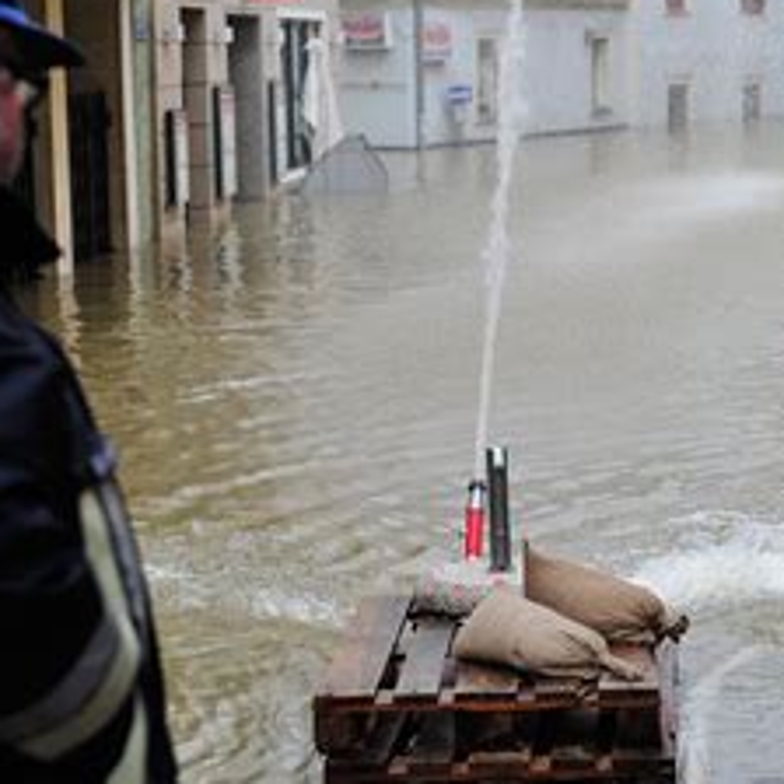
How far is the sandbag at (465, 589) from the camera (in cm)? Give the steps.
Opposite edges: (415, 583), (522, 594)
True size ≈ 30.3 cm
Apparent size = √((522 - 415)² + (594 - 583)²) = 108 px
Focal length ≈ 2320 px
Depth = focal length · true size / apparent size = 2320 · 30.3 / 108 = 650.9 cm
